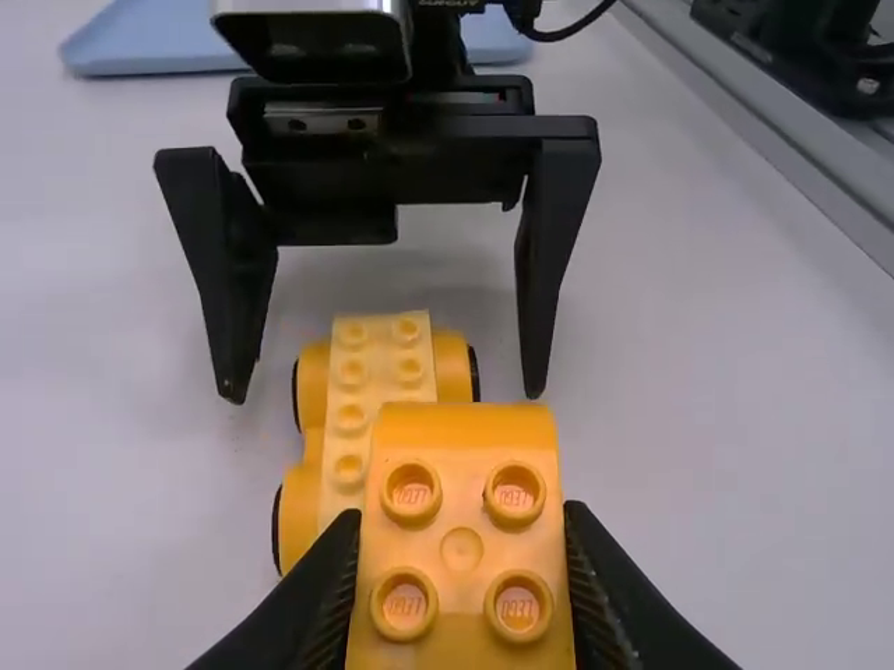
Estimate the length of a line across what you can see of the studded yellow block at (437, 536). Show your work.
True size: about 3.0 cm
Opposite edges: (361, 536), (563, 536)
Size in pixels = 563 - 361 = 202 px
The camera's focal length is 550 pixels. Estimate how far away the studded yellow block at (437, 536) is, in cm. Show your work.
Distance = focal length * true size / size in pixels = 550 * 3.0 / 202 = 8.2 cm
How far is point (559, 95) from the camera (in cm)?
40.5
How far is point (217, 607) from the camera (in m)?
0.152
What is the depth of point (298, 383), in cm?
17.1
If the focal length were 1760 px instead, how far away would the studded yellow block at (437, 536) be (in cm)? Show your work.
Distance = focal length * true size / size in pixels = 1760 * 3.0 / 202 = 26.1 cm
